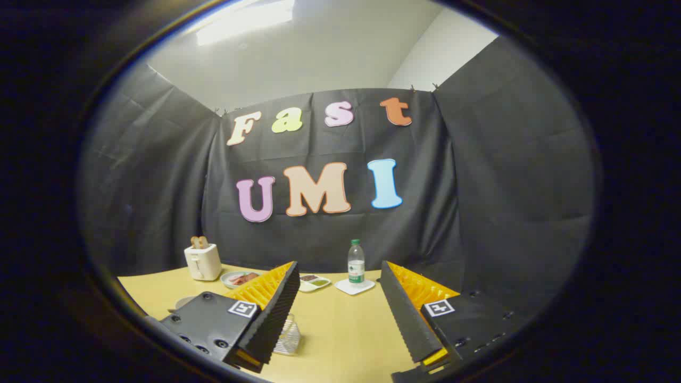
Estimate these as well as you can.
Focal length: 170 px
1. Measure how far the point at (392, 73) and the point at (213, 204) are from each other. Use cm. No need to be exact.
My estimate is 266 centimetres.
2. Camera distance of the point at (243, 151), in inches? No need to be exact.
Its depth is about 40 inches.
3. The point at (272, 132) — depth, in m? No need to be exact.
The depth is 1.02 metres.
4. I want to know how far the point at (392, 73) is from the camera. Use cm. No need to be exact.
172 centimetres or so.
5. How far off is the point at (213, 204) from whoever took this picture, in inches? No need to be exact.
38 inches or so.
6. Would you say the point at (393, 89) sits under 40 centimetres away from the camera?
no
